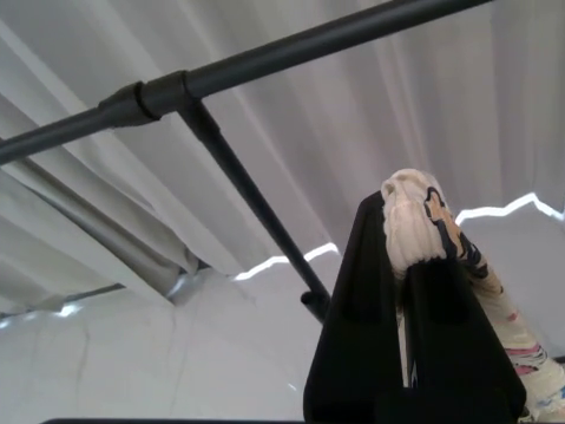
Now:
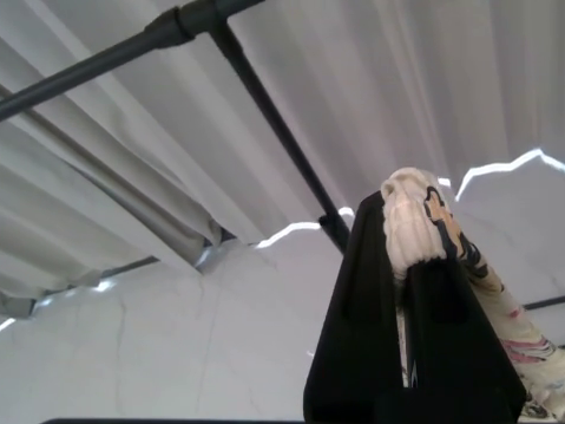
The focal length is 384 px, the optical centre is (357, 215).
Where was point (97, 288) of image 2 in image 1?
[59, 313]
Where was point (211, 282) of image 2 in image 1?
[184, 314]
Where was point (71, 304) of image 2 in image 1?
[30, 329]
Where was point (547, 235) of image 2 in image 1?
[540, 288]
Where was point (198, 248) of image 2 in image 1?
[172, 277]
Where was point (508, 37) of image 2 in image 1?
[510, 85]
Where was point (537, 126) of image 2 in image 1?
[533, 173]
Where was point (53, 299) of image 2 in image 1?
[10, 322]
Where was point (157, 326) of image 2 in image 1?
[122, 361]
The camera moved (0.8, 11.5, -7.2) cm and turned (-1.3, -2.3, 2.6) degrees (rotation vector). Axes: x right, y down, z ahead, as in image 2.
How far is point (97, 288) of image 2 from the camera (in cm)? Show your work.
In image 1: (59, 313)
Lens distortion: small
Without the rotation = (59, 313) rotated by (1.3, 2.3, -2.6) degrees = (89, 314)
Disparity in y = 314 − 288 = 26 px
Pixels from centre = 314 − 215 = 99 px
Depth = (focal length × move down − pixels from centre × move ahead) ÷ disparity = (384 × 11.5 − 99 × (-7.2)) ÷ 26 = (4416 − (-712.8)) ÷ 26 = 5128.8 ÷ 26 = 197.3 cm
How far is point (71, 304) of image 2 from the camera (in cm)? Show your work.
In image 1: (30, 329)
Lens distortion: too large to triangulate
Estimated depth ≈ 202.0 cm
